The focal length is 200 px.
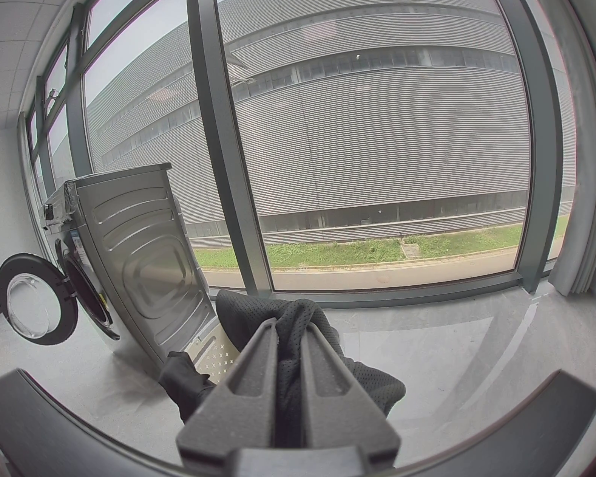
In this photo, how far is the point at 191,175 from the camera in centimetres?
91.2

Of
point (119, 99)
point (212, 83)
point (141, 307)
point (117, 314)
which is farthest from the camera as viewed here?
point (119, 99)

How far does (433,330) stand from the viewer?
0.725 m

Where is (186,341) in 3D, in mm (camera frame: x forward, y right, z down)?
(679, -441, 426)

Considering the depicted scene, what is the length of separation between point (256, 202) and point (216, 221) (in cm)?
26.7

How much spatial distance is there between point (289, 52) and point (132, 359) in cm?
141.9

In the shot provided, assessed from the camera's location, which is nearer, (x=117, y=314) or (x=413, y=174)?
(x=117, y=314)

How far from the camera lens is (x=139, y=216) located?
20.52 inches

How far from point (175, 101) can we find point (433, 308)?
1653 mm

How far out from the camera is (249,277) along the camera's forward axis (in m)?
0.920

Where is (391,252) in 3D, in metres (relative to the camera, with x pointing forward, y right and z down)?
(0.877, 0.437, 0.070)

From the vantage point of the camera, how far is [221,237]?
1023 millimetres

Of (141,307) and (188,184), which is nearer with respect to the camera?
(141,307)

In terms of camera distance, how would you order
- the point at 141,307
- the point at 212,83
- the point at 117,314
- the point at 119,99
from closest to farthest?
the point at 117,314
the point at 141,307
the point at 212,83
the point at 119,99

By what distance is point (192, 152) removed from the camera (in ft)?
2.800

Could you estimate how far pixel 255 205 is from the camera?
0.909 m

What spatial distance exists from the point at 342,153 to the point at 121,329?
1.025 metres

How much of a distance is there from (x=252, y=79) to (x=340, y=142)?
446mm

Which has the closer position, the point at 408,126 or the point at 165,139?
the point at 408,126

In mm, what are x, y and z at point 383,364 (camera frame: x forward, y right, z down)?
(658, 326, 485)

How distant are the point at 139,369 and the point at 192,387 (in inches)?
25.97

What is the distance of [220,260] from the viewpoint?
3.593 ft

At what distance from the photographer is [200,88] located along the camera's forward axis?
586 mm
